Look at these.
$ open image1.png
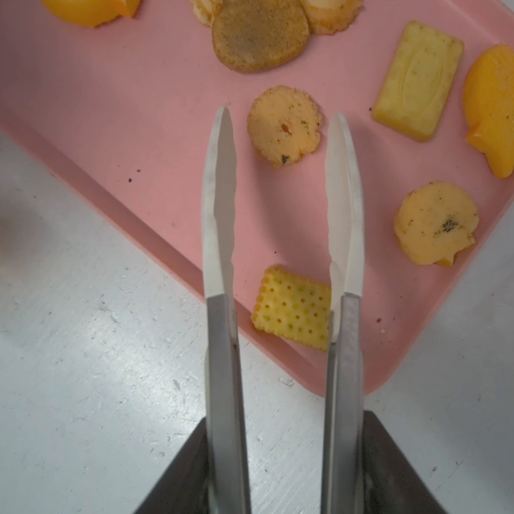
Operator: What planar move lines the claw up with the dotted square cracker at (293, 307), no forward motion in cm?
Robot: right by 1.1 centimeters and up by 0.0 centimeters
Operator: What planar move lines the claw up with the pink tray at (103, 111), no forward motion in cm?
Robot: left by 9.9 centimeters and up by 8.8 centimeters
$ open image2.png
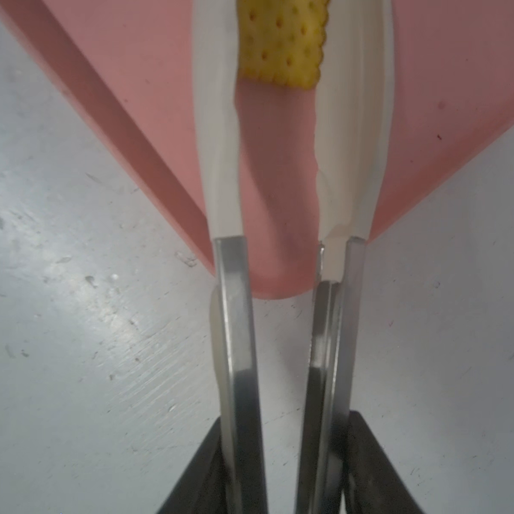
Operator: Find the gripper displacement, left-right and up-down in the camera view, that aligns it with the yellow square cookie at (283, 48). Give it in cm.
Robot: right by 0.1 centimeters and up by 10.6 centimeters
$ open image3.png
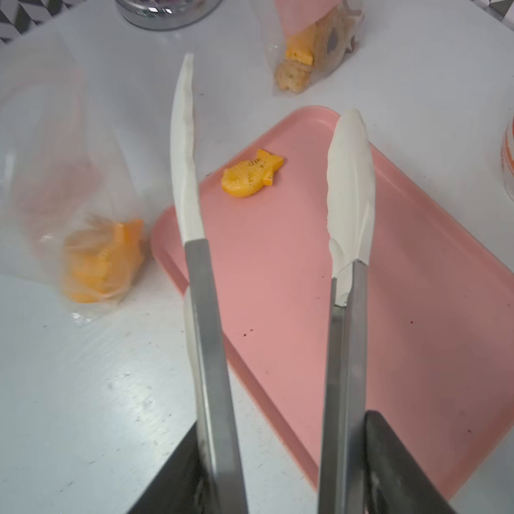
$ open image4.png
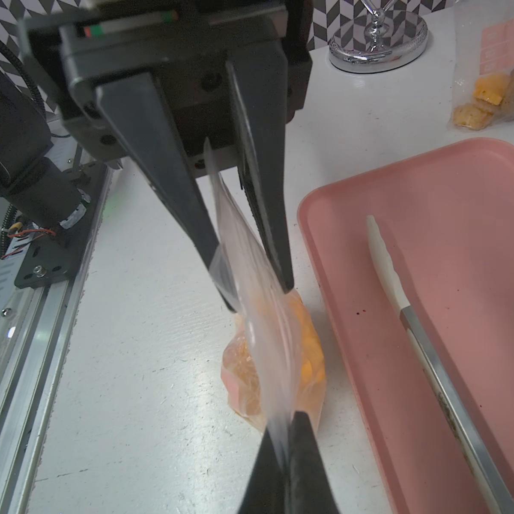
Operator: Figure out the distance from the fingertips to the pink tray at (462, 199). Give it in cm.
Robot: 32.0 centimeters
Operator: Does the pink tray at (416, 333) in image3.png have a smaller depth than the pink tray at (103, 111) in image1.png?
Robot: nope
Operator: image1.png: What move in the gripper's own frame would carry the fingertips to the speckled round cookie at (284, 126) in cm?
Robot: right by 0.6 centimeters, up by 8.1 centimeters and forward by 12.0 centimeters
